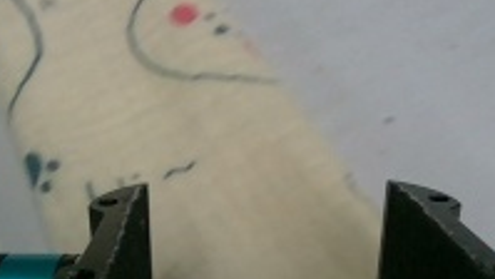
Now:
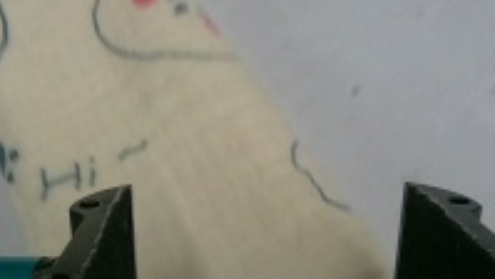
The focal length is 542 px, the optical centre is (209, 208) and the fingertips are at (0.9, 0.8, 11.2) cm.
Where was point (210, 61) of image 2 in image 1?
[255, 84]
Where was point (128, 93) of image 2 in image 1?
[171, 112]
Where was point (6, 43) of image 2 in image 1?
[39, 56]
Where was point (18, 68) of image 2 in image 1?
[52, 82]
